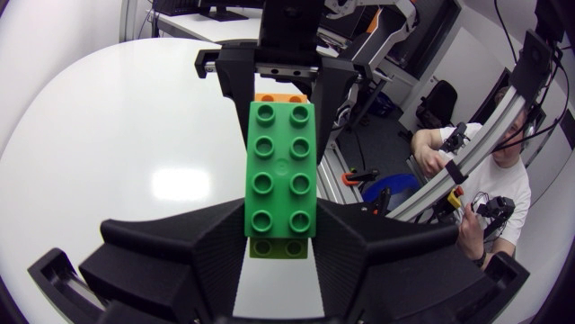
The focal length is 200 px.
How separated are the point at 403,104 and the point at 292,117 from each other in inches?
150.56

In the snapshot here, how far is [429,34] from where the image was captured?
2.412m

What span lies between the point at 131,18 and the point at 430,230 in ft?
3.230

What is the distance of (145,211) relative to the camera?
27.4 cm

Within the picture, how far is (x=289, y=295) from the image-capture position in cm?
26.4

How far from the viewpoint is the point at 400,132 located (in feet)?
8.243

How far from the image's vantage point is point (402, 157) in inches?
83.58

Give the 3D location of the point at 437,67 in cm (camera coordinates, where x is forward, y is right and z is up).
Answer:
(225.1, 244.5, 121.6)

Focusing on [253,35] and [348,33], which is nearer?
[253,35]

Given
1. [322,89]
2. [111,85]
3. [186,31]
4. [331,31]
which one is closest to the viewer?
[322,89]

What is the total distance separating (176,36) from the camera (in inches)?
39.89

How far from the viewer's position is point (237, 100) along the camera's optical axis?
145 millimetres

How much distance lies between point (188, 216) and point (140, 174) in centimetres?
33.5

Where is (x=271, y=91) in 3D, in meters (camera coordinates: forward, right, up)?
(0.662, -0.021, 0.182)

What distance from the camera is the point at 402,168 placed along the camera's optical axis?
1967 millimetres

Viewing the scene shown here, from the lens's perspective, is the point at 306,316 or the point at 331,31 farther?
the point at 331,31

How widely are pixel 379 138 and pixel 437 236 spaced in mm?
2471

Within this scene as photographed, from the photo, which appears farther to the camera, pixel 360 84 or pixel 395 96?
pixel 395 96

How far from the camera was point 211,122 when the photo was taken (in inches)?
18.36

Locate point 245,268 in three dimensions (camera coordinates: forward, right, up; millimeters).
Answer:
(276, -50, -190)

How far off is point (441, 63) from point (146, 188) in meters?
3.558

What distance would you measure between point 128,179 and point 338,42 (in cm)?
208.5

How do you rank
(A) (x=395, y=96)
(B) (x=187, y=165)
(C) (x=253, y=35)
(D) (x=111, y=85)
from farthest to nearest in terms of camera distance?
(A) (x=395, y=96) > (C) (x=253, y=35) > (D) (x=111, y=85) > (B) (x=187, y=165)
